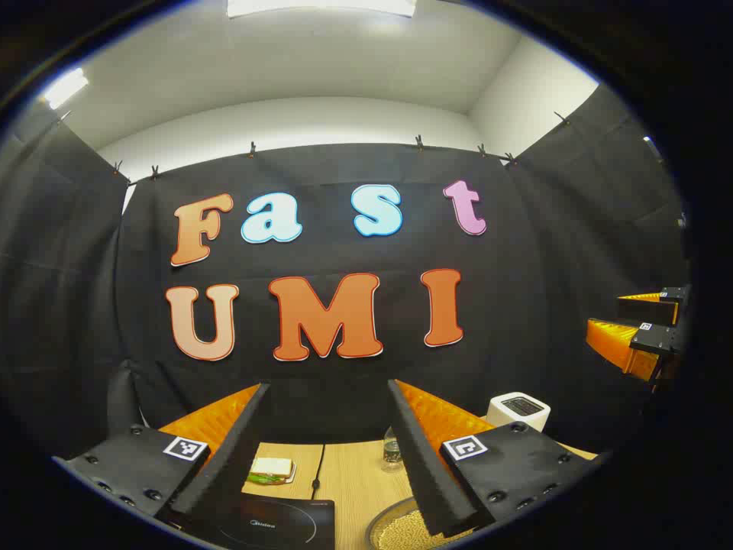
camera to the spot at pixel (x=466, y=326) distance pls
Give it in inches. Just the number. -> 30.5
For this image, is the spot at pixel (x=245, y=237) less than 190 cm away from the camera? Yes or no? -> yes
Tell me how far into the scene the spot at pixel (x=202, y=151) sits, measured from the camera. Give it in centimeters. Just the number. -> 142.6
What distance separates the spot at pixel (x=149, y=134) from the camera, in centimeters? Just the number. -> 131.8
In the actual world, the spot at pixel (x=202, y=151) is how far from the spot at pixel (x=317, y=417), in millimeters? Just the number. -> 2229
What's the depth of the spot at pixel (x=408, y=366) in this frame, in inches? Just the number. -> 28.5
